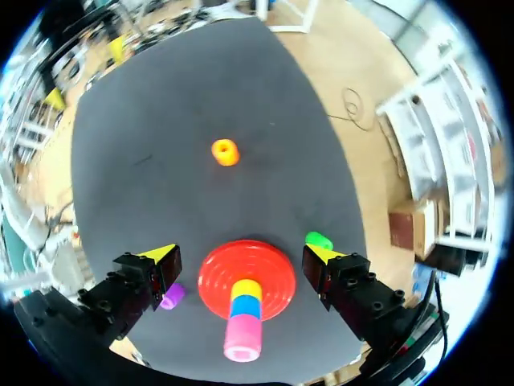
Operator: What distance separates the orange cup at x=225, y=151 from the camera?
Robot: 24.7 centimeters
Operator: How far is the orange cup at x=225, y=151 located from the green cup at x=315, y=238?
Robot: 19.8 centimeters
